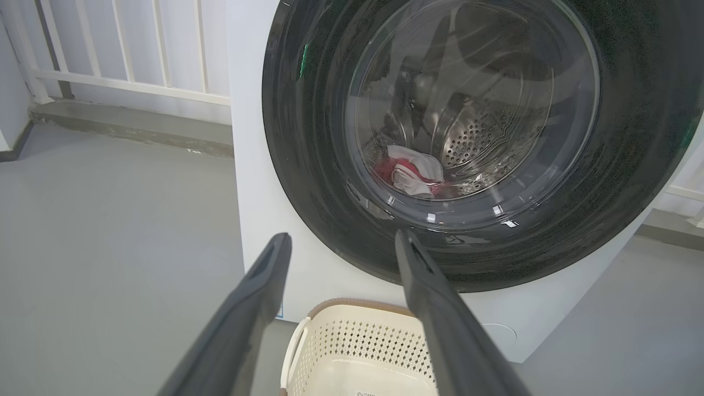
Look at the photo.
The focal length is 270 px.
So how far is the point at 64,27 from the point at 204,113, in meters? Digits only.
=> 0.582
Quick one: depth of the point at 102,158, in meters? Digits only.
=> 0.980
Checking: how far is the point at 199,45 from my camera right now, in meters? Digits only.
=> 0.927
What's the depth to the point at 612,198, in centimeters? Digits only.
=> 28.9
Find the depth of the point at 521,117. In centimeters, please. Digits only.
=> 32.5
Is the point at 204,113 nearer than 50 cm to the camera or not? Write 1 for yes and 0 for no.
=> 0
